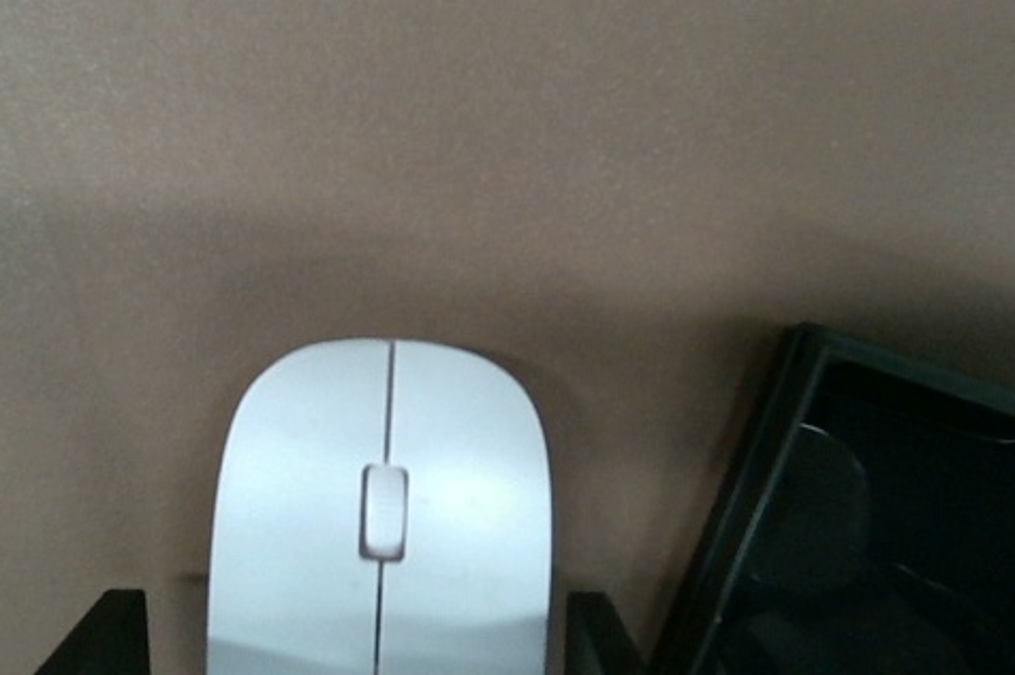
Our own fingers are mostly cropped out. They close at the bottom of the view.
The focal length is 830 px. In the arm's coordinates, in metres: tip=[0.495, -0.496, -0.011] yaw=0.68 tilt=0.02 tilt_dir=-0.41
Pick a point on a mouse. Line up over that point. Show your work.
Mouse: at (379, 579)
Going straight down, the gripper lands at: (356, 655)
Error right in the image ≈ 0.006 m
Error up in the image ≈ 0.027 m
Image right, in the arm's axes = (cos(yaw), sin(yaw)) = (cos(0.68), sin(0.68)) = (0.778, 0.629)
Image up, in the arm's axes = (-sin(yaw), cos(yaw)) = (-0.629, 0.778)
Move = error right * image right + error up * image up = 0.006 * (0.778, 0.629) + 0.027 * (-0.629, 0.778) = (-0.012, 0.025) m
New position = tip + move = (0.495, -0.496) + (-0.012, 0.025) = (0.483, -0.471) m
Distance to move = sqrt((-0.012)^2 + 0.025^2) = 0.028 m
Lined up to begin with (within 0.02 m)? 0.028 >= 0.02, so no
